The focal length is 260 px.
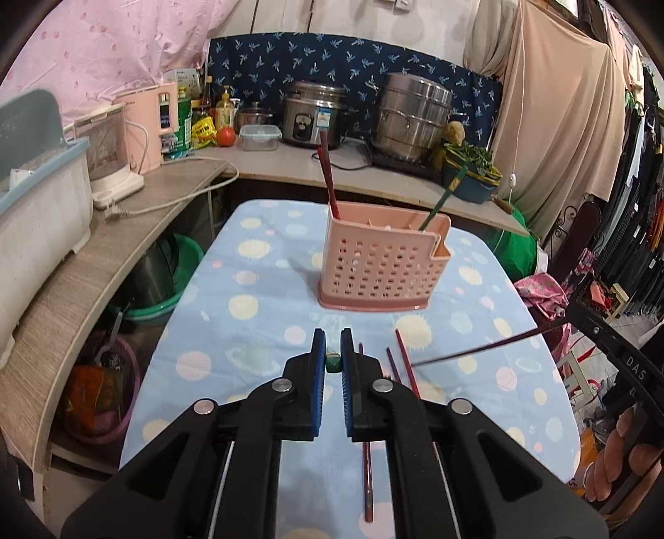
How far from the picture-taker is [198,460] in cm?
4.0

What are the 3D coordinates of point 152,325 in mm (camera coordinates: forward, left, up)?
(504, 444, -139)

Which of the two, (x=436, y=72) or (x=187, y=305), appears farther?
(x=436, y=72)

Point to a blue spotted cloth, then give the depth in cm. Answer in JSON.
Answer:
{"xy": [265, 299], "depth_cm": 37.7}

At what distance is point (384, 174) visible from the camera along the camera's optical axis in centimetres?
81.3

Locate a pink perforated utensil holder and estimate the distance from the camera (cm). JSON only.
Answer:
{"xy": [380, 265], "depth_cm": 33.8}

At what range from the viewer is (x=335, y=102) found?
80.7 cm

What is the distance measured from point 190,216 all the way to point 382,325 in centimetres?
66.2

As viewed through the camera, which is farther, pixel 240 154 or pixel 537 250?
pixel 537 250

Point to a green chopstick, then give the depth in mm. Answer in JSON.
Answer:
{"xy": [443, 197], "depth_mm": 309}

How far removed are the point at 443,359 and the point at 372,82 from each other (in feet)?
3.77

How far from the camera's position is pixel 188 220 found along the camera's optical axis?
707mm

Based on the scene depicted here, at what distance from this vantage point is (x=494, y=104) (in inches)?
34.43

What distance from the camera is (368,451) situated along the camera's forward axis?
0.23m

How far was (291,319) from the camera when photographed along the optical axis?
0.36 meters

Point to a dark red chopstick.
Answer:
[490,346]

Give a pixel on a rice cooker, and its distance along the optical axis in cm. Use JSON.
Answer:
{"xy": [313, 113], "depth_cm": 79.4}

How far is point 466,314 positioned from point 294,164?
0.64 meters

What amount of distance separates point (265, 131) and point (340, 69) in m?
0.49

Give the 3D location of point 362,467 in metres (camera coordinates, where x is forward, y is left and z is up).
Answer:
(0.213, -0.032, -0.215)

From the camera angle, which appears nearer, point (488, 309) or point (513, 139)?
point (488, 309)

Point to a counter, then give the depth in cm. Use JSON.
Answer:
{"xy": [124, 231], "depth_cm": 33.6}

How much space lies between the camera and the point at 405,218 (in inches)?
14.28
